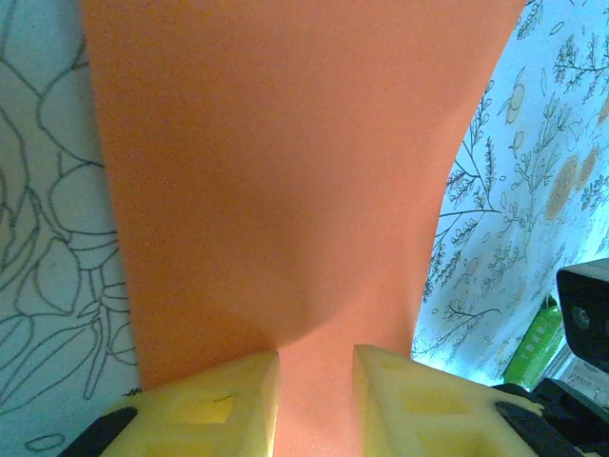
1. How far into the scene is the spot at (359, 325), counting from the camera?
roughly 11.3 cm
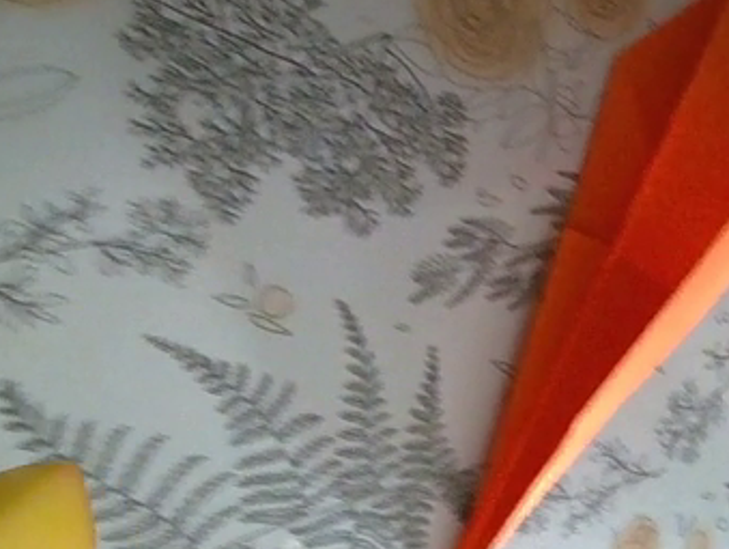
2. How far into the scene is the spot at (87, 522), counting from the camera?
roughly 10.2 cm
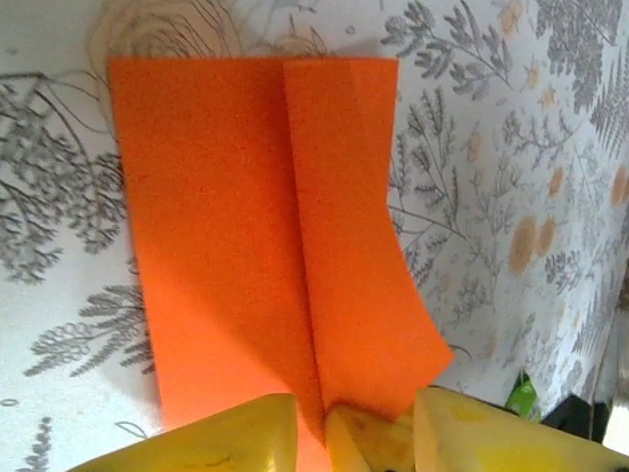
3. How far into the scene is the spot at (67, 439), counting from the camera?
roughly 13.0 cm
